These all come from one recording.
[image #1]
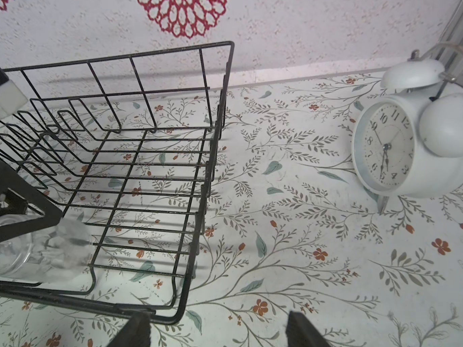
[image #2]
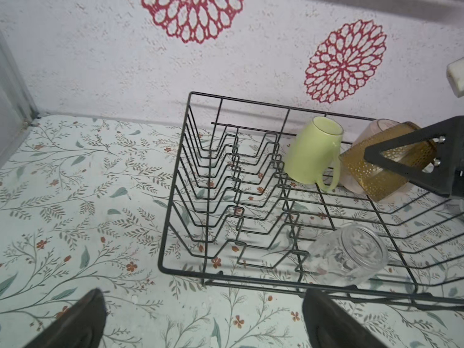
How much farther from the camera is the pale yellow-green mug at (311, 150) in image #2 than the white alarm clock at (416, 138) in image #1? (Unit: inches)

6.9

